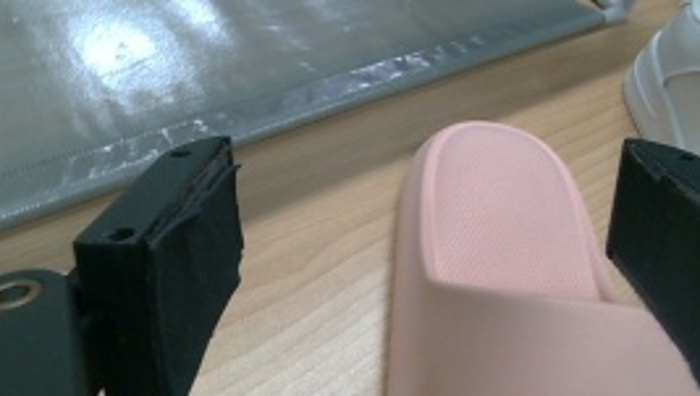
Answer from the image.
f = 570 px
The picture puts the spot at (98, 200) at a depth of 10.3 in.
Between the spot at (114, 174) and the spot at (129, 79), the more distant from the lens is the spot at (129, 79).
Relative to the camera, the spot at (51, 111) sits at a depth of 11.3 in.
